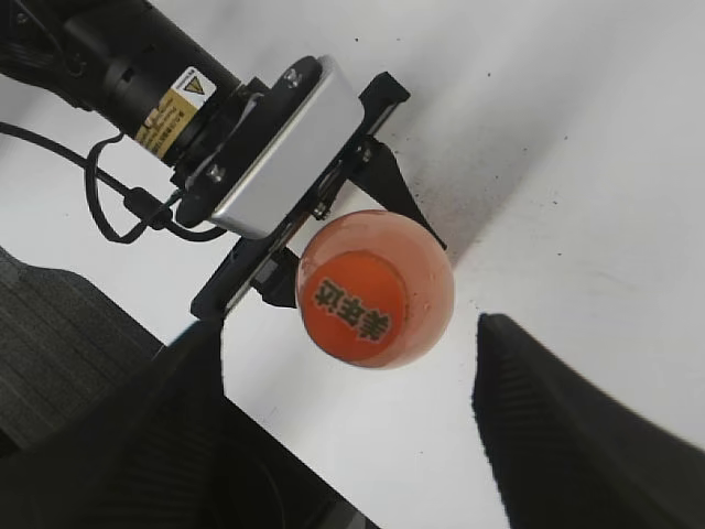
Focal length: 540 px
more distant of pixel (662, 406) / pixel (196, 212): Pixel (662, 406)
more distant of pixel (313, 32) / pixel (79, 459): Pixel (313, 32)
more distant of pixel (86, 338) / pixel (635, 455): Pixel (86, 338)
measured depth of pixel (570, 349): 368 mm
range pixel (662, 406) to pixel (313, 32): 350 mm
